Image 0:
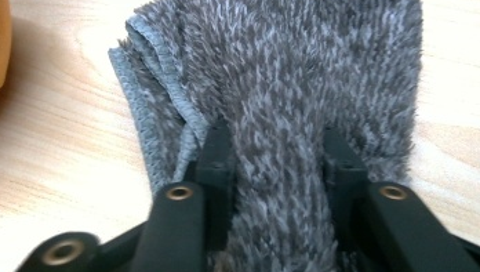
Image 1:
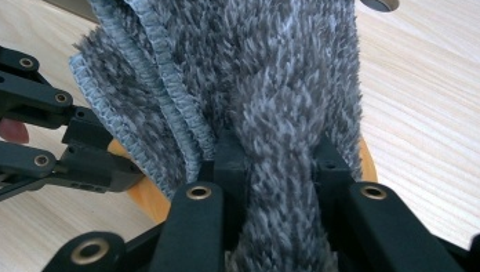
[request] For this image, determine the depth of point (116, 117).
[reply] 10.4 centimeters
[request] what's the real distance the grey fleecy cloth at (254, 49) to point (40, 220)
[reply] 19.1 centimeters
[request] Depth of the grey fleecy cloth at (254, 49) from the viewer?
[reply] 8.5 centimeters
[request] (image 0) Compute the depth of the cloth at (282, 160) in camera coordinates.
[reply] 8.0 centimeters
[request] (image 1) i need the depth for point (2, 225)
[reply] 19.2 centimeters
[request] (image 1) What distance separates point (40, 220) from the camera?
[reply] 19.6 centimeters
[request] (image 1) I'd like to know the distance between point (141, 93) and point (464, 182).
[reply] 25.5 centimeters
